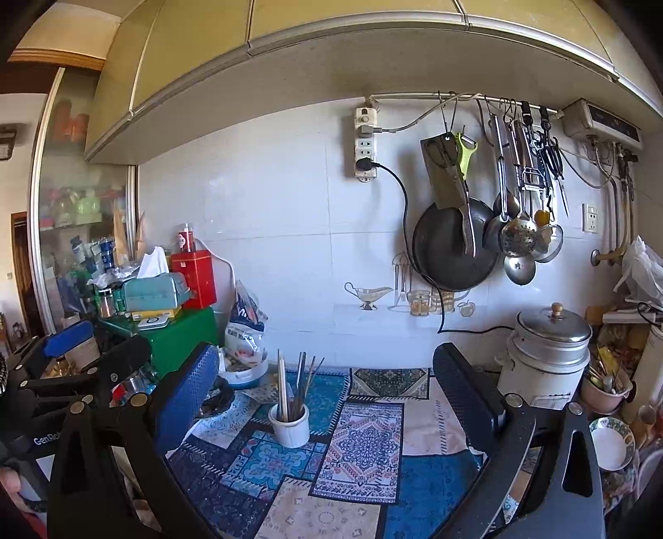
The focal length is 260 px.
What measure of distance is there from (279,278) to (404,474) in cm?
63.5

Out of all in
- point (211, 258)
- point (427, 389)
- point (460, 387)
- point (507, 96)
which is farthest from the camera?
point (211, 258)

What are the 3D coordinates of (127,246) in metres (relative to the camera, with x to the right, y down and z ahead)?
(-0.762, -0.107, 0.775)

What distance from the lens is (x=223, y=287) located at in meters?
0.840

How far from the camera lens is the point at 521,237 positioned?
0.471 meters

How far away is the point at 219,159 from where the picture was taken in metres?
0.749

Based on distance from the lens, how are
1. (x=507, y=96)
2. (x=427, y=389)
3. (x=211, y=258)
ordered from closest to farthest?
(x=507, y=96), (x=427, y=389), (x=211, y=258)

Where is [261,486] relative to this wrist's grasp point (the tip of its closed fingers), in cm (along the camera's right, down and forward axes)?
(-13.1, 40.5, 25.5)

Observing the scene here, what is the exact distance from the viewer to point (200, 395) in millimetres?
92

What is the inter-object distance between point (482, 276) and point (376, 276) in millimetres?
289

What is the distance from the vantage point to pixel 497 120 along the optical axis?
0.419 m

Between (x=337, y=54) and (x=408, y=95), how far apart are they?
0.780 feet

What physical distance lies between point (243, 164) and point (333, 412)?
78.5 centimetres

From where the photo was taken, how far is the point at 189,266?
75.8cm

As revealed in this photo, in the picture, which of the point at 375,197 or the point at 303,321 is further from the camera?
the point at 303,321

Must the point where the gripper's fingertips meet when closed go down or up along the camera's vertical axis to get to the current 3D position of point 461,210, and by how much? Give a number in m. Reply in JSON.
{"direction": "up", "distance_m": 0.178}

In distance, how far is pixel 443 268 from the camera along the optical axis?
56.2 centimetres

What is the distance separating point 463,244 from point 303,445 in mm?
608

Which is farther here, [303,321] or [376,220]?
[303,321]

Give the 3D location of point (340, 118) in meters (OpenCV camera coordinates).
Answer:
(0.046, -0.431, 0.616)

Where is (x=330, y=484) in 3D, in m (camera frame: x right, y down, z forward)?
(0.014, 0.433, 0.396)

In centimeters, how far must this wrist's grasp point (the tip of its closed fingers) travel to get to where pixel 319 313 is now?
63.4

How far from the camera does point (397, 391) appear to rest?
697mm

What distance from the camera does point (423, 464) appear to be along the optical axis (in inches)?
16.32

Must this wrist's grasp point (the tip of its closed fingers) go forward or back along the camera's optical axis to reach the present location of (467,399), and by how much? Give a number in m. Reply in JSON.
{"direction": "back", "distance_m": 0.050}

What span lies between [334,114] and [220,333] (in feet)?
2.672

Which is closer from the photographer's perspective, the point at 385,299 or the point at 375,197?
the point at 375,197
